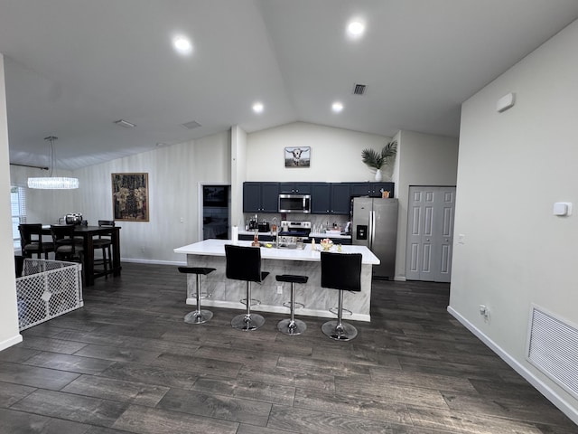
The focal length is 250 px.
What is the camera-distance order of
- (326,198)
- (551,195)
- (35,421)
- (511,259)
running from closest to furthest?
(35,421) < (551,195) < (511,259) < (326,198)

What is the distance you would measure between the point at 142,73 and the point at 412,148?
16.0 ft

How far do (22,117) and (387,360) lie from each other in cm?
598

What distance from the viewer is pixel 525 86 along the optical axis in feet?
8.15

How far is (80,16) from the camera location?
2.34 meters

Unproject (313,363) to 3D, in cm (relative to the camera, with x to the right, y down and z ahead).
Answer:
(25, 145, 251)

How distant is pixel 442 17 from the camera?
7.29 feet

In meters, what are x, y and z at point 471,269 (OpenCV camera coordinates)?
(2.37, 0.69, 3.27)

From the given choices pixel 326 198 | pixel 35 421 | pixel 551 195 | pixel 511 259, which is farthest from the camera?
pixel 326 198

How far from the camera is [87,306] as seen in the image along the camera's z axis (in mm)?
3777

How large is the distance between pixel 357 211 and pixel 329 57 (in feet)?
9.89

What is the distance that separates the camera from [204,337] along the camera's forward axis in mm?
2949

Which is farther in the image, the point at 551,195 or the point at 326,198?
the point at 326,198

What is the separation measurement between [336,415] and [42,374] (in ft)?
8.58

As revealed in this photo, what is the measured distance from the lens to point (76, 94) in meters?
3.50

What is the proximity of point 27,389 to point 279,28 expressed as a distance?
416 cm

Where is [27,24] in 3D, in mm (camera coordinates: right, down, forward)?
(-2411, -1770, 2322)

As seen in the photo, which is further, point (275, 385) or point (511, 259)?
point (511, 259)

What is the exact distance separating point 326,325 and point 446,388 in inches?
55.1

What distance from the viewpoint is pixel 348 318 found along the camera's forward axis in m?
3.50

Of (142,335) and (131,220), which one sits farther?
(131,220)

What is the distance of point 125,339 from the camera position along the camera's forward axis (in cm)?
288

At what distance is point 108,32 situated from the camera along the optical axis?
2557mm
